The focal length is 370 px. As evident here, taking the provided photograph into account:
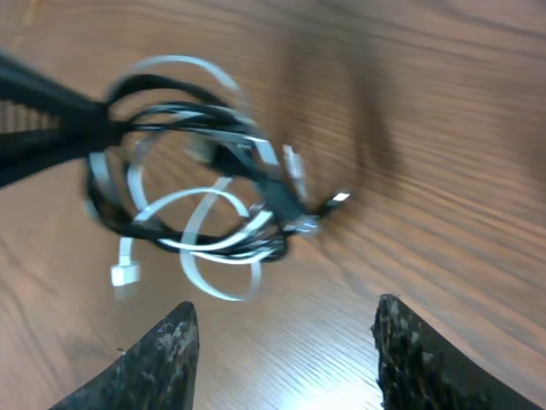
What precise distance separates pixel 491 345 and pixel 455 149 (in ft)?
0.426

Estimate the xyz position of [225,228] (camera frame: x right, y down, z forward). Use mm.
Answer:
(-44, 22, 349)

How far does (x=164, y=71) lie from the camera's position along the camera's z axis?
0.449 metres

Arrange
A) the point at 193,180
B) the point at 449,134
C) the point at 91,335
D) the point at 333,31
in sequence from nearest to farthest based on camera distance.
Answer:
the point at 449,134, the point at 333,31, the point at 193,180, the point at 91,335

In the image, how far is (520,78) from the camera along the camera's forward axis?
0.805ft

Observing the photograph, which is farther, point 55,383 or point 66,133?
point 55,383

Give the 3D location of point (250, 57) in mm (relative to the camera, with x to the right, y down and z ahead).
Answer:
(-23, -152, 379)

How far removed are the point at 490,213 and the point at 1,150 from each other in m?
0.276

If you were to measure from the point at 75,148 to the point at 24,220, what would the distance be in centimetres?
45.3

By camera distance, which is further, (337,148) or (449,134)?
(337,148)

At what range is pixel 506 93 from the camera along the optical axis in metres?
0.248

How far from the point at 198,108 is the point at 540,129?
21.5cm

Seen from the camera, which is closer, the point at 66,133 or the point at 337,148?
the point at 66,133

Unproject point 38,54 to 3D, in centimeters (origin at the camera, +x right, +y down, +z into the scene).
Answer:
(-41.3, -26.5, 64.7)

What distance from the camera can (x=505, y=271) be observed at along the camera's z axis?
0.227 meters

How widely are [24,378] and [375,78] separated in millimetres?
538

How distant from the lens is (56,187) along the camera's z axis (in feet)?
1.709

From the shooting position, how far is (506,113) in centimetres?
24.6

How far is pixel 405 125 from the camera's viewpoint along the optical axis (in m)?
0.280

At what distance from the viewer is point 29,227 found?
0.536 m

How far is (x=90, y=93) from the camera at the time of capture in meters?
0.527

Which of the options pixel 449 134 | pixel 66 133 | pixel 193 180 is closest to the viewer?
pixel 66 133

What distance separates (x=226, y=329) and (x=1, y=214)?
0.481 meters
